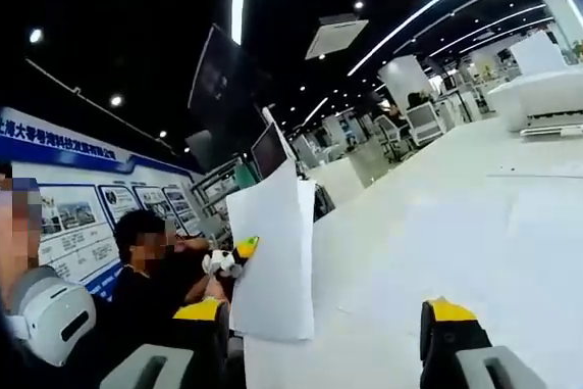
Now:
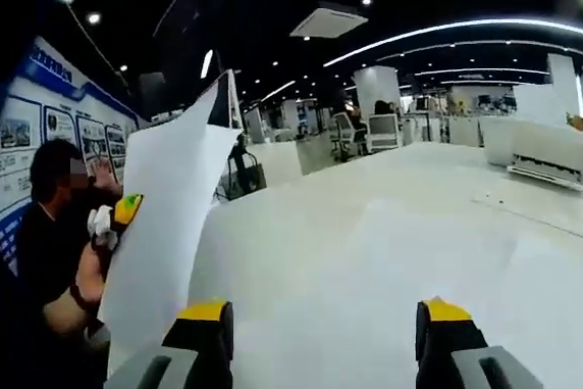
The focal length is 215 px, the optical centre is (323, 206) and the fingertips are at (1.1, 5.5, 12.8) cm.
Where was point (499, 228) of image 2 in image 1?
[512, 194]
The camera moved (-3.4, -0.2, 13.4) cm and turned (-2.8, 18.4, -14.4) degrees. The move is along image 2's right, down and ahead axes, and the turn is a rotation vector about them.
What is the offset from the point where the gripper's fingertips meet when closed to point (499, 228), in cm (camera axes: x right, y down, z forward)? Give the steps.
Same point in image 1: (512, 194)
Lens distortion: large, but it has little effect on this depth
With the camera's turn undone = (512, 194) rotated by (2.8, -18.4, 14.4) degrees = (413, 218)
Shift in x = 413 - 499 = -86 px
Pixels from centre = 413 - 323 = 90 px
Depth = (focal length * move right - pixels from centre * move ahead) / shift = (215 * (-3.4) - 90 * 13.4) / (-86) = (-731 - 1206) / (-86) = -1937 / (-86) = 22.5 cm
Right of the camera ~ 24.7 cm
Down from the camera ~ 3.0 cm
Offset = (right, down, depth) - fingertips = (24.7, 3.0, 22.5) - (1.1, 5.5, 12.8) = (23.6, -2.5, 9.7) cm
Between the fingers? no
